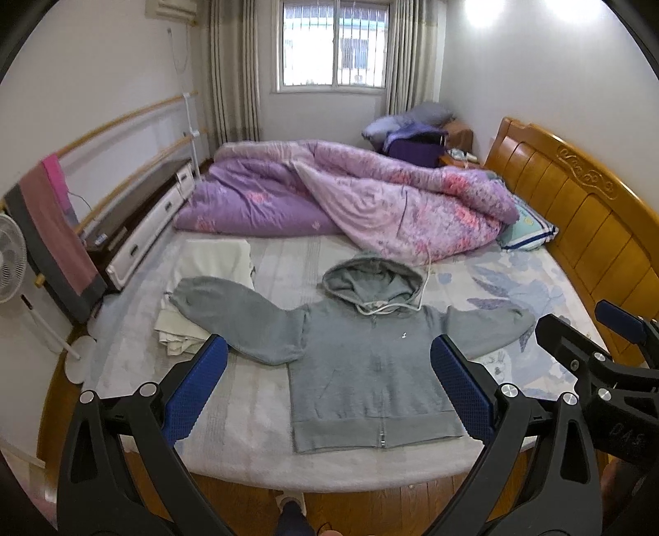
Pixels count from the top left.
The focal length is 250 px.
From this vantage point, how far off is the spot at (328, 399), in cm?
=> approx. 55.3 centimeters
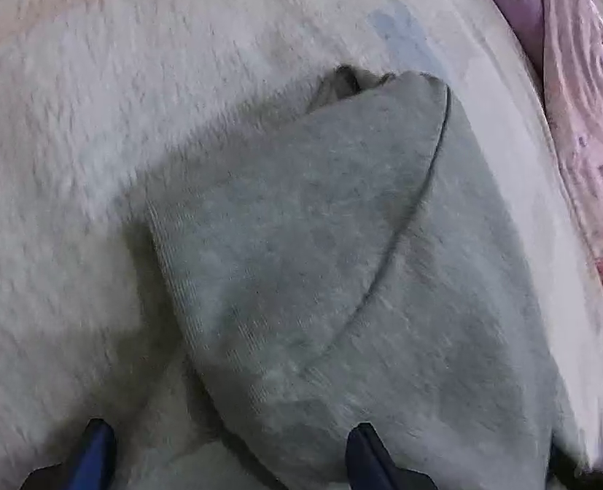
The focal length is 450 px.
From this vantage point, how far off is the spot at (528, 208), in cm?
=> approx. 39.9 centimeters
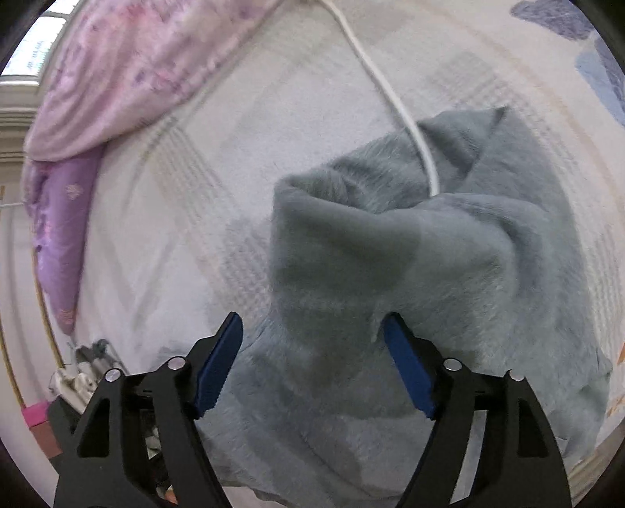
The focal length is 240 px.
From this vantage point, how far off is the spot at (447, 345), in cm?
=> approx. 10.7 centimeters
